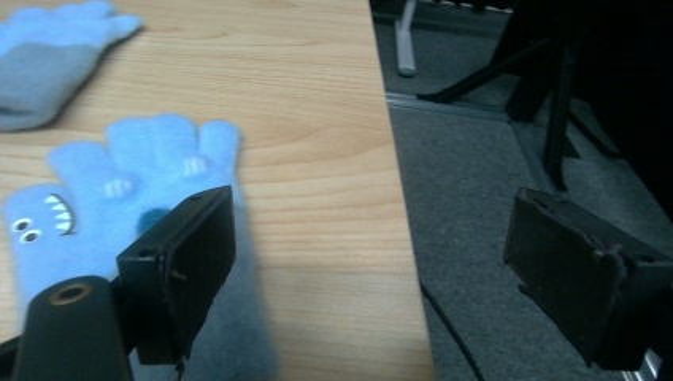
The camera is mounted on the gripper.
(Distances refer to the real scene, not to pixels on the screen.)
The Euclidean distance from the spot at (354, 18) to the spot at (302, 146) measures 165 mm.
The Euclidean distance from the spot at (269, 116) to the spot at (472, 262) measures 825 mm.
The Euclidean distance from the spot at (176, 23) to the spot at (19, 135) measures 132 mm.
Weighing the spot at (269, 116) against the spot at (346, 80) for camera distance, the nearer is the spot at (269, 116).
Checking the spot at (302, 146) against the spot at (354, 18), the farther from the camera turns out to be the spot at (354, 18).
